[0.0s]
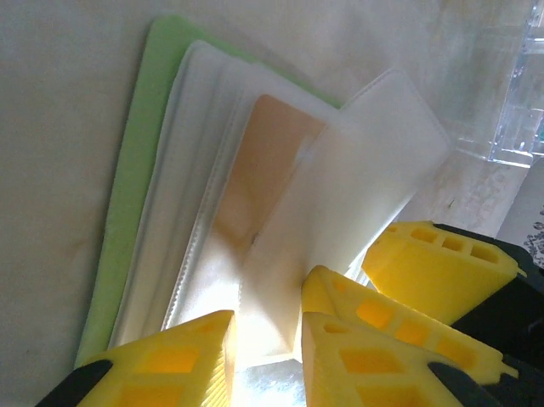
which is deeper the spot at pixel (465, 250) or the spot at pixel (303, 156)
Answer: the spot at pixel (465, 250)
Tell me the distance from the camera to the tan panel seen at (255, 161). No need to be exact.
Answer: about 9 cm
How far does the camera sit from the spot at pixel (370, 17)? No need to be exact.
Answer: about 11 cm
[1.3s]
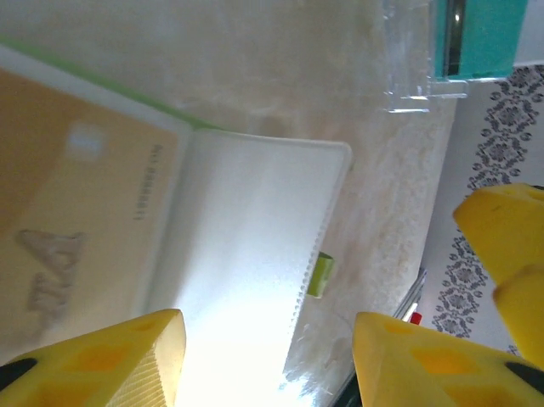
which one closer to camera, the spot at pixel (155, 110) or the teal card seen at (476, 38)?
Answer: the spot at pixel (155, 110)
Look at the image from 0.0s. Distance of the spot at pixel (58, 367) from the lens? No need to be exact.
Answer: about 8 cm
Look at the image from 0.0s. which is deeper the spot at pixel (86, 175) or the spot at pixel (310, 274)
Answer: the spot at pixel (310, 274)
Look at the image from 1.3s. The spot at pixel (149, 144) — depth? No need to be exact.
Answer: about 11 cm
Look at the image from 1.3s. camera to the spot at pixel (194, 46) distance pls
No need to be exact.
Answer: about 12 cm
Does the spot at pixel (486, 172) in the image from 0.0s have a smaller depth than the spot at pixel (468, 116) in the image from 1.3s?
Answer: yes
